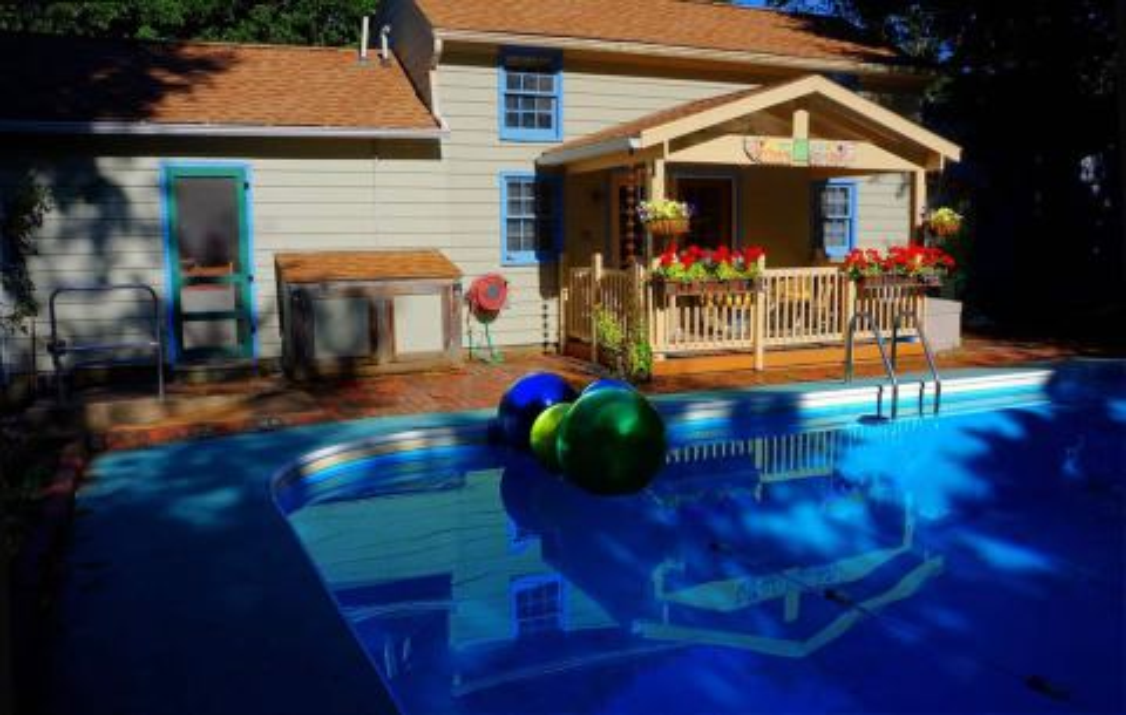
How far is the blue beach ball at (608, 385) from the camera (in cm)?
709.6
